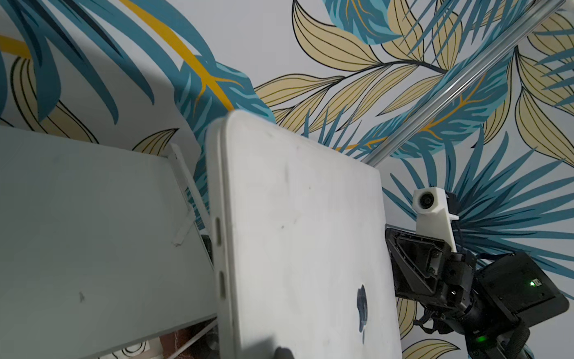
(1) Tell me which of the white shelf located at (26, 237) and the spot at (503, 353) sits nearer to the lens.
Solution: The nearer one is the white shelf located at (26, 237).
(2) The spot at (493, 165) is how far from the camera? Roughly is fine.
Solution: 0.75 meters or so.
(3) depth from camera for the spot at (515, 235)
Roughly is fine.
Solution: Estimated at 0.70 meters.
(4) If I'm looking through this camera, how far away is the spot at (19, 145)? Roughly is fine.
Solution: Approximately 0.21 meters.
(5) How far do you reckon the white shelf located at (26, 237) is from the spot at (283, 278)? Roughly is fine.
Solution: That's roughly 0.20 meters.
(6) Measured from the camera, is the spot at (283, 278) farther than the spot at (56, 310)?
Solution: No.
